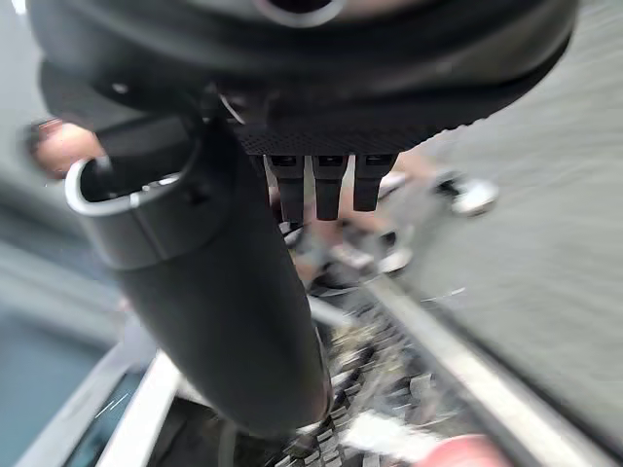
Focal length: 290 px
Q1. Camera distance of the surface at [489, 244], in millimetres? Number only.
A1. 963

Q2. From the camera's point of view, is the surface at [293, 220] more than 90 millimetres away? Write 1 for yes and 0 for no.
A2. 1

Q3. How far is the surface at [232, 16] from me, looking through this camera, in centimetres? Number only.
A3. 4

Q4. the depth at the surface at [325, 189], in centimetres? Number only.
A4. 17

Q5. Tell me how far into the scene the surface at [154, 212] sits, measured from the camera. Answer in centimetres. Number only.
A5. 5

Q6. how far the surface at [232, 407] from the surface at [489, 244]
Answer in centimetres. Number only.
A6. 107

